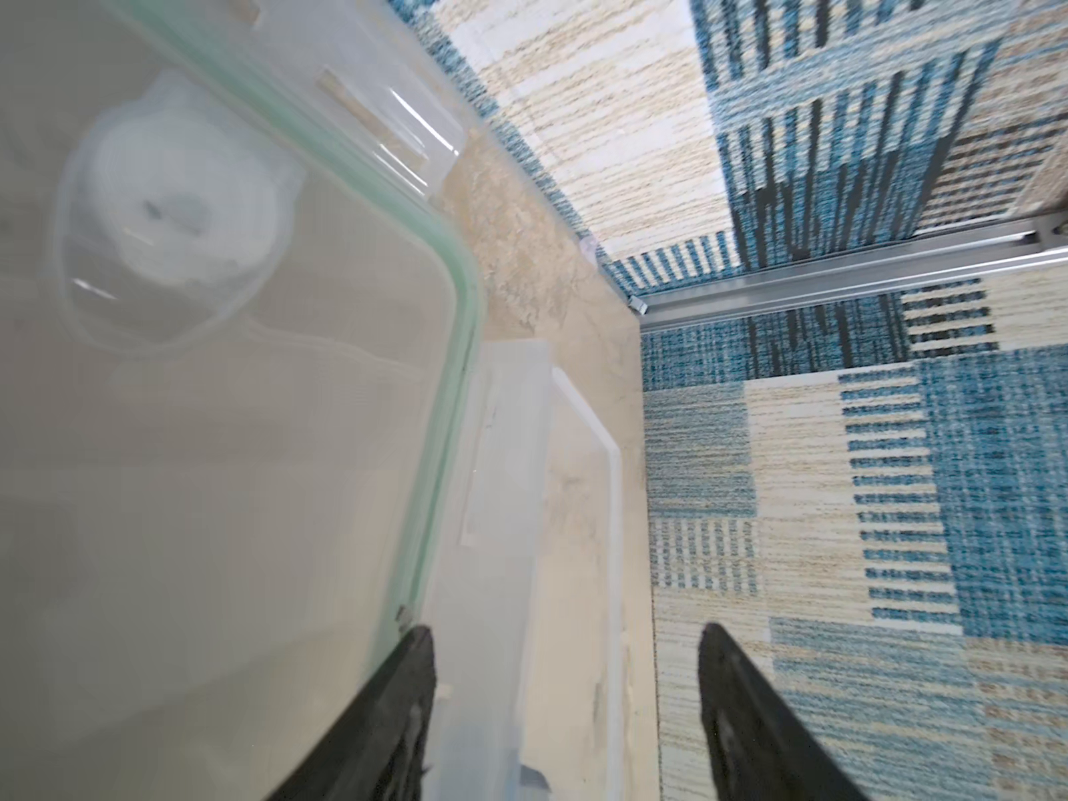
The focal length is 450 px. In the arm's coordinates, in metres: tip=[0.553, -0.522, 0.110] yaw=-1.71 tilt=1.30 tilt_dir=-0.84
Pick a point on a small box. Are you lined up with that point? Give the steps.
Small box: at (575, 554)
Spot straight below the gripper: (323, 626)
Error right in the picture ~ 0.173 m
Error up in the picture ~ 0.021 m
Picture right, in the arm's axes = (cos(yaw), sin(yaw)) = (cos(-1.71), sin(-1.71)) = (-0.139, -0.990)
Picture up, in the arm's axes = (-sin(yaw), cos(yaw)) = (0.990, -0.139)
Move = error right * picture right + error up * picture up = 0.173 * (-0.139, -0.990) + 0.021 * (0.990, -0.139) = (-0.003, -0.174) m
Goal = tip + move = (0.553, -0.522) + (-0.003, -0.174) = (0.550, -0.696) m
Distance to move = sqrt((-0.003)**2 + (-0.174)**2) = 0.174 m
Lined up (within 0.02 m)? 0.174 >= 0.02, so no
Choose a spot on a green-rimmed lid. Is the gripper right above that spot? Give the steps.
Green-rimmed lid: at (193, 417)
Spot straight below the gripper: (323, 626)
Error right in the picture ~ -0.044 m
Error up in the picture ~ 0.043 m
Picture right, in the arm's axes = (cos(yaw), sin(yaw)) = (cos(-1.71), sin(-1.71)) = (-0.139, -0.990)
Picture up, in the arm's axes = (-sin(yaw), cos(yaw)) = (0.990, -0.139)
Move = error right * picture right + error up * picture up = -0.044 * (-0.139, -0.990) + 0.043 * (0.990, -0.139) = (0.049, 0.038) m
Goal = tip + move = (0.553, -0.522) + (0.049, 0.038) = (0.602, -0.484) m
Distance to move = sqrt(0.049**2 + 0.038**2) = 0.062 m
Lined up (within 0.02 m)? 0.062 >= 0.02, so no
